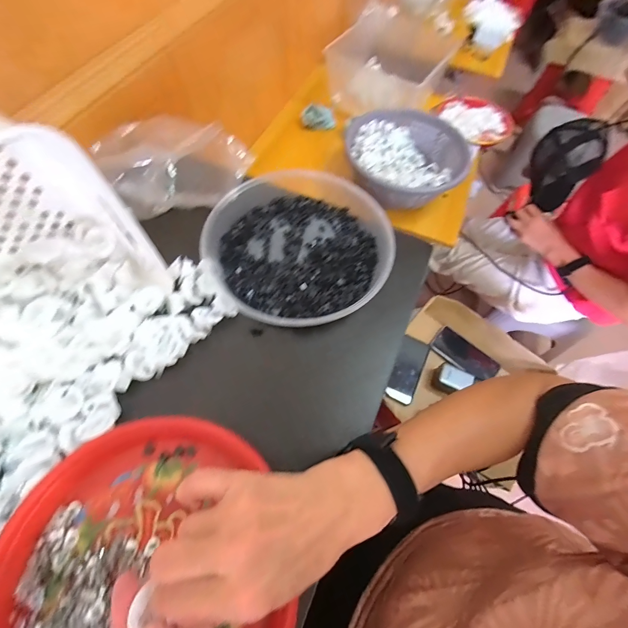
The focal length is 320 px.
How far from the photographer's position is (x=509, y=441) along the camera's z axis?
258 mm

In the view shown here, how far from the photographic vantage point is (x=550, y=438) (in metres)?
0.24

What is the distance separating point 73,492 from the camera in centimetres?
29.3

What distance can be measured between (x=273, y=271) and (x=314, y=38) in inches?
36.71

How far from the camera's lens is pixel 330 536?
0.676 feet

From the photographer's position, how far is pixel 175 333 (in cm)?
35.8

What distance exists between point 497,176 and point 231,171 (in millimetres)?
1752

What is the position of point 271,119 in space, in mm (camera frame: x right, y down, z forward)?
(-124, -572, 938)

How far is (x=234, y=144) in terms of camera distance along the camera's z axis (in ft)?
1.43

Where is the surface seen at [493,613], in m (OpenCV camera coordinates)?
(0.123, 0.205, 0.218)

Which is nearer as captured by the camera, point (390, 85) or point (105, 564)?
point (105, 564)

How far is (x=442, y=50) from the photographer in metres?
1.27

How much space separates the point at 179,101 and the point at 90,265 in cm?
36.2

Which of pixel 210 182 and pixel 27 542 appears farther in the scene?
pixel 210 182

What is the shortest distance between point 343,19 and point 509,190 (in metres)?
1.09

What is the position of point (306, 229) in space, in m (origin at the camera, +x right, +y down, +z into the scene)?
(-0.010, -0.118, 0.445)

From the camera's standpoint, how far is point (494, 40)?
1.25 meters

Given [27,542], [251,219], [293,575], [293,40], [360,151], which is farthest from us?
[293,40]

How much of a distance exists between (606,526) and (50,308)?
1.690ft

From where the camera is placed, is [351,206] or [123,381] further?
[351,206]

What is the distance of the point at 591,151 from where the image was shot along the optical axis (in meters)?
0.77

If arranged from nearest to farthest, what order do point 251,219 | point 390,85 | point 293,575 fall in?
1. point 293,575
2. point 251,219
3. point 390,85

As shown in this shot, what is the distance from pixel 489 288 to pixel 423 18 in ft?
3.50
